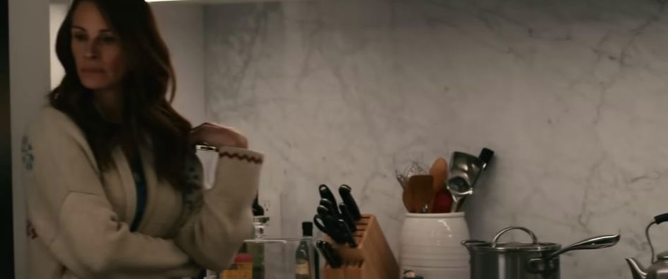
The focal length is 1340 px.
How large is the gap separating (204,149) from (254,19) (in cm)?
104

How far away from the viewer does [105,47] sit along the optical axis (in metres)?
2.92

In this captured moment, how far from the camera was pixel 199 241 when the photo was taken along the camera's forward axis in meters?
2.89

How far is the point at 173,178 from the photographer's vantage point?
2.89m

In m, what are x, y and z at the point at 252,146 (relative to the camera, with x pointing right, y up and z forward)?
(-0.24, -0.02, 3.99)

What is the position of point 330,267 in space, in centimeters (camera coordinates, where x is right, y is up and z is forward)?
(-1, -34, 362)

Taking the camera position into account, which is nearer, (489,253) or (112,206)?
(112,206)

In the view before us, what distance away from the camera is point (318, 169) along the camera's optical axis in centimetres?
391

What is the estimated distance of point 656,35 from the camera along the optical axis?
3.57 m

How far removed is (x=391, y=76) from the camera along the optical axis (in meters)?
3.82

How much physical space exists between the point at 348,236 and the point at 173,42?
78 centimetres

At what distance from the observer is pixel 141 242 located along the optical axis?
9.04ft

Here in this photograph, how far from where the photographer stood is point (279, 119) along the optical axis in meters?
3.96

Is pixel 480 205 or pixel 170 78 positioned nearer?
pixel 170 78

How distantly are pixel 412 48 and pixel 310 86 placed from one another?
1.07ft

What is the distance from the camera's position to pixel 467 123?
3.75 metres

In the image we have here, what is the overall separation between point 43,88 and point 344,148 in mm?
896

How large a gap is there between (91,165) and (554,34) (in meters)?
1.45

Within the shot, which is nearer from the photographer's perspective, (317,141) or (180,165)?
(180,165)

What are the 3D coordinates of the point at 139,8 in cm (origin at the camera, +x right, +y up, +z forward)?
(-43, 29, 295)

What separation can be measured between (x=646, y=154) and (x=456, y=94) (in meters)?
0.54
